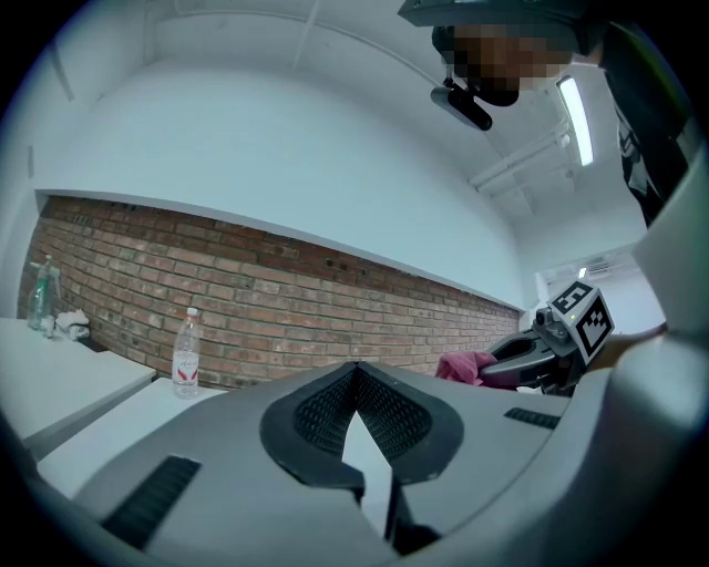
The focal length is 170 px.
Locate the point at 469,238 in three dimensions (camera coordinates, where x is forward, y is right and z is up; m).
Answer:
(1.286, 1.031, 0.411)

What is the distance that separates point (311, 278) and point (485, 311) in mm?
1795

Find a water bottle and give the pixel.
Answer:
(185, 354)

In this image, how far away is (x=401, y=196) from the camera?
0.958 metres

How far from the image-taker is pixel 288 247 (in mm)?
737

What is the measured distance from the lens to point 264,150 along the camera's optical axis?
24.20 inches

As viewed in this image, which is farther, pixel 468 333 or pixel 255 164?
pixel 468 333

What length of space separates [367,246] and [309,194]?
1.172 ft

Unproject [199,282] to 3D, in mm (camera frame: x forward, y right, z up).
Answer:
(545, -627, 8)

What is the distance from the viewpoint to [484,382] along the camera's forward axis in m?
0.167

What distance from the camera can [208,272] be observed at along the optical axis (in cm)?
56.7

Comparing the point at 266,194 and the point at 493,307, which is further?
the point at 493,307

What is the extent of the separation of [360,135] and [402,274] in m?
0.992

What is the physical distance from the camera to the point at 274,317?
0.663m

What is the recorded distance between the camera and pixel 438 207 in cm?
113.1

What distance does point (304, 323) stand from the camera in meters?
0.714

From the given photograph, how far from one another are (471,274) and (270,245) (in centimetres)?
142.4

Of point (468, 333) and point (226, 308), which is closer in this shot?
point (226, 308)
